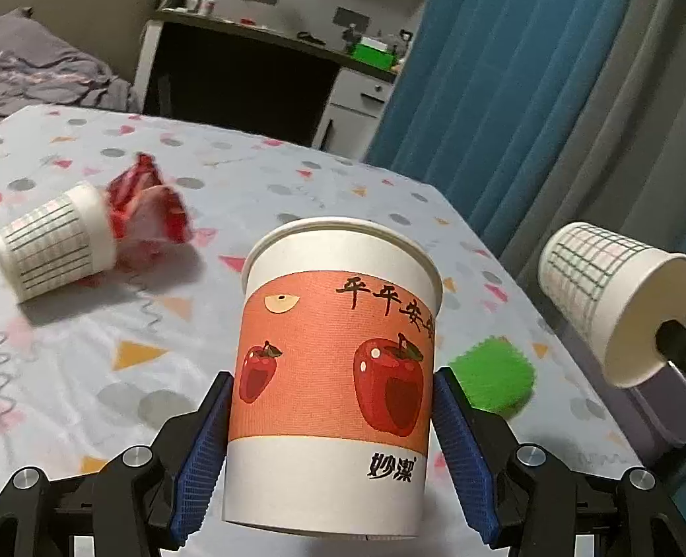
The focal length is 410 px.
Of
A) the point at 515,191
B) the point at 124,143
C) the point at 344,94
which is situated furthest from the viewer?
the point at 344,94

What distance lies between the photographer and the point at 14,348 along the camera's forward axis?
18.4 cm

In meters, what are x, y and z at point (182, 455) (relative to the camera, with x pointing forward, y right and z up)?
(0.073, -0.033, -0.037)

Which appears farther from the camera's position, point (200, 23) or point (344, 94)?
point (344, 94)

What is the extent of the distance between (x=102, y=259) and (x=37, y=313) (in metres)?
0.061

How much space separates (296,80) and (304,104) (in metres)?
0.104

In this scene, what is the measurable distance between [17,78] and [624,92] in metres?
1.617

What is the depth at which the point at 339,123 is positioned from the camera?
1447 mm

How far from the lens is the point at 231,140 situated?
23.53 inches

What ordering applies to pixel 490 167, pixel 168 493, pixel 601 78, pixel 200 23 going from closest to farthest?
pixel 168 493
pixel 601 78
pixel 490 167
pixel 200 23

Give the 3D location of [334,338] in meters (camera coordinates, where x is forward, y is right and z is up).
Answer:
(0.094, -0.002, -0.014)

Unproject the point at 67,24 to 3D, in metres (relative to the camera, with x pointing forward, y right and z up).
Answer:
(1.101, -1.116, 1.037)

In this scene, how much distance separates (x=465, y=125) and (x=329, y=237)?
0.979m

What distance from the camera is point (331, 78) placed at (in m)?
1.382

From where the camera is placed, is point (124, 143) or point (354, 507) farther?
point (124, 143)

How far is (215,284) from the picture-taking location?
0.309m

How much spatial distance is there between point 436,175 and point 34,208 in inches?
37.73

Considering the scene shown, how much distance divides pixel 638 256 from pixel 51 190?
1.531 ft

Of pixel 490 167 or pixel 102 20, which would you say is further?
pixel 102 20

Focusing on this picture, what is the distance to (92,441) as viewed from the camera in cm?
16.7

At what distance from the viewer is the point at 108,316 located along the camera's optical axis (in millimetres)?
238

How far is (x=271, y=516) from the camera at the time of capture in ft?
0.245

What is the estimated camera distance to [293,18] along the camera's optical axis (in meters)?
1.635
